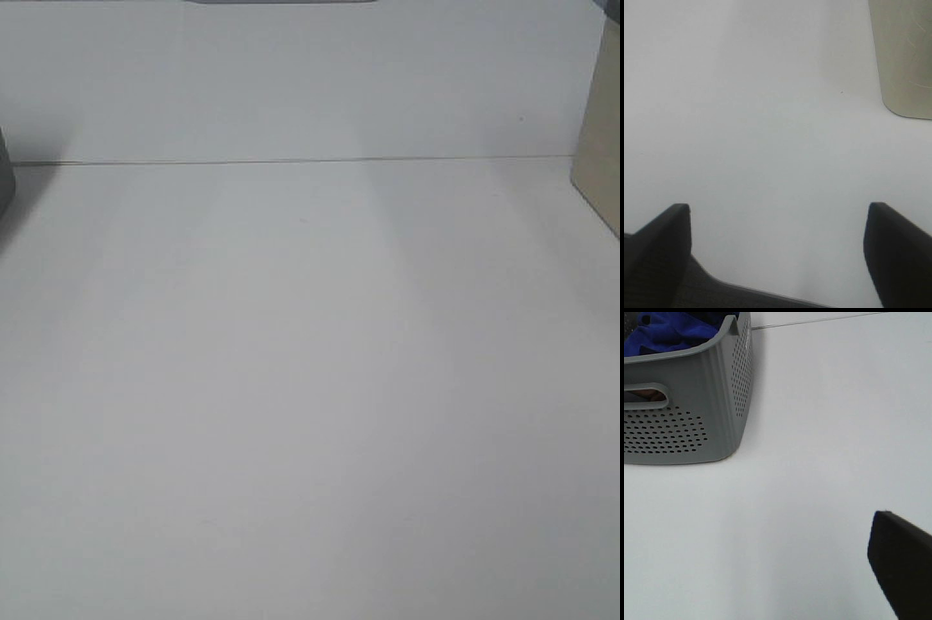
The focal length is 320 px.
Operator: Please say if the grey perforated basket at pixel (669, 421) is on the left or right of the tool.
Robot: Left
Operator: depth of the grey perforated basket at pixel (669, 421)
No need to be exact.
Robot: 39 cm
